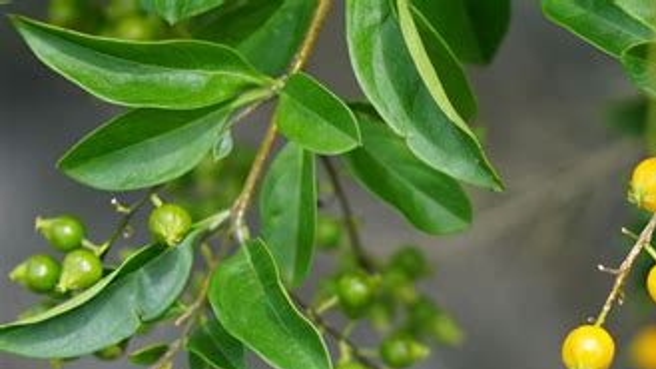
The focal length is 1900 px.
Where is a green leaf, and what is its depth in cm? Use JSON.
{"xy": [142, 68], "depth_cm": 35.4}
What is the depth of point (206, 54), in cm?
35.9
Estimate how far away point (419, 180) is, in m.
0.376
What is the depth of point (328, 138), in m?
0.353
